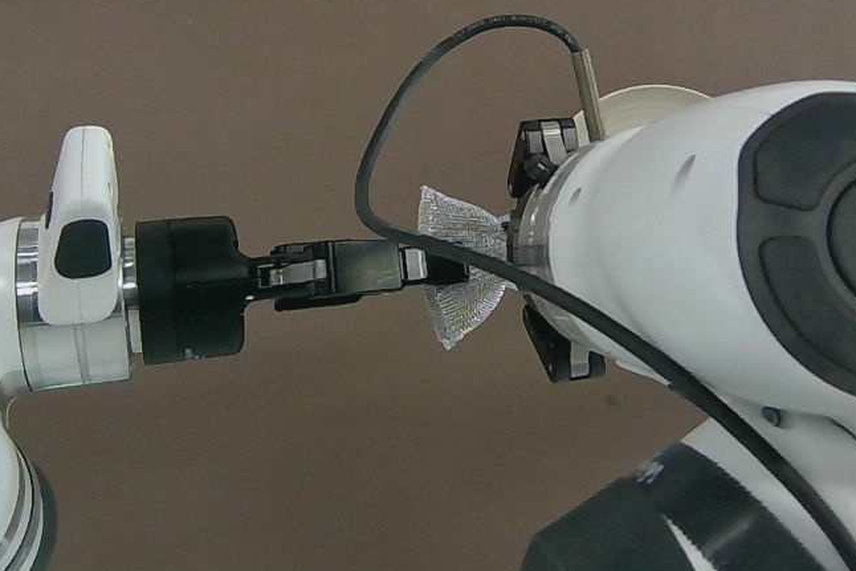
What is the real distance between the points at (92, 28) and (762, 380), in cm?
80.2
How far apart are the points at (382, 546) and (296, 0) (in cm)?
51.5
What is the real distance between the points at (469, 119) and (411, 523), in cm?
37.4
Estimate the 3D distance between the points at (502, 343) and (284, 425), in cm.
21.5
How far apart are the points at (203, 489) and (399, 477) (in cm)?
17.8
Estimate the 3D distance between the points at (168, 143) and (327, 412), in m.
0.294
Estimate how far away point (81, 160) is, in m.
0.413
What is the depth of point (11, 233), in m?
0.435
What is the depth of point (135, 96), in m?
0.873
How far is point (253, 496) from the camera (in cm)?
82.0
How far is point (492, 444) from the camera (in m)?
0.833
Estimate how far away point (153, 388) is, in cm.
84.0
